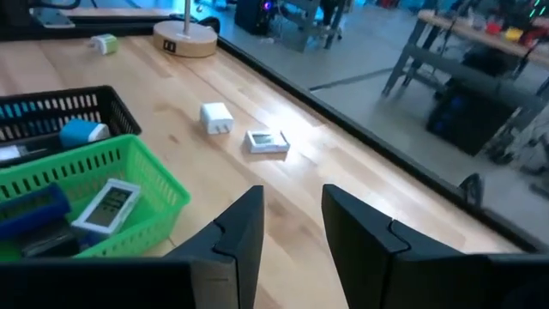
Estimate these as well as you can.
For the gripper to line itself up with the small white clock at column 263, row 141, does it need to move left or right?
left
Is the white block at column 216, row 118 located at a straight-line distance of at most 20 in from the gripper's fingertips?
yes
